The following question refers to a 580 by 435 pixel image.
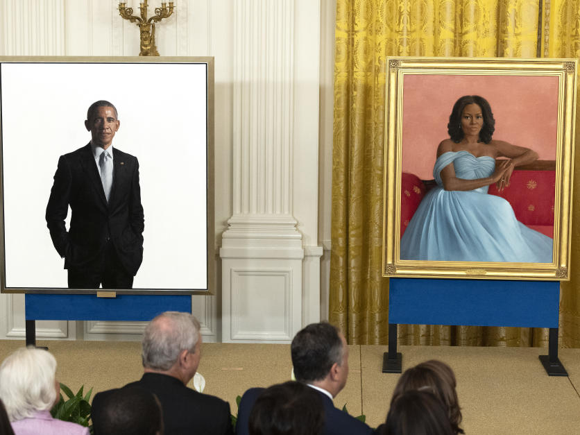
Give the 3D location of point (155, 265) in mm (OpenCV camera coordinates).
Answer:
(-989, 353, 5389)

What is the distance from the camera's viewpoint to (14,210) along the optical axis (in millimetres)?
5333

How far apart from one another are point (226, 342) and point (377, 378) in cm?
149

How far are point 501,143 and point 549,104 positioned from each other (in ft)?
1.38

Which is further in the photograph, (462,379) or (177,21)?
(177,21)

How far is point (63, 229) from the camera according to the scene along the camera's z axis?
534cm

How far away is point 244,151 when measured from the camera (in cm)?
606

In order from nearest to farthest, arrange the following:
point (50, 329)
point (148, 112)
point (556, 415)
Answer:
point (556, 415)
point (148, 112)
point (50, 329)

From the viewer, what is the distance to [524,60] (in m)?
5.04

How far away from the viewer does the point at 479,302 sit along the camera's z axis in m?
5.29

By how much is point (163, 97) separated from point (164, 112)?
0.10 m

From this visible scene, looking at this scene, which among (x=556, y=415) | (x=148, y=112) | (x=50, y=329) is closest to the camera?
(x=556, y=415)

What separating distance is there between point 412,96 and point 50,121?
259 cm

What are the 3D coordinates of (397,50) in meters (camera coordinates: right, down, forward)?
(0.88, -1.37, 6.00)

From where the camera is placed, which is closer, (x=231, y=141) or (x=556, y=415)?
(x=556, y=415)

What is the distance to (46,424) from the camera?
8.12 feet

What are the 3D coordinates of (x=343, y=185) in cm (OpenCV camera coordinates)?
(44, -26, 606)

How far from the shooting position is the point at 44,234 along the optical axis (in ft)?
17.6

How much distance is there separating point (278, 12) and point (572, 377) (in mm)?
3566

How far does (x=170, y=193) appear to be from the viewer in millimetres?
5351

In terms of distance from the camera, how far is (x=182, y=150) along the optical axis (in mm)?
5317

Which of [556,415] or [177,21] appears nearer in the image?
[556,415]

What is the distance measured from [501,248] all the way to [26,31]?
13.6 feet
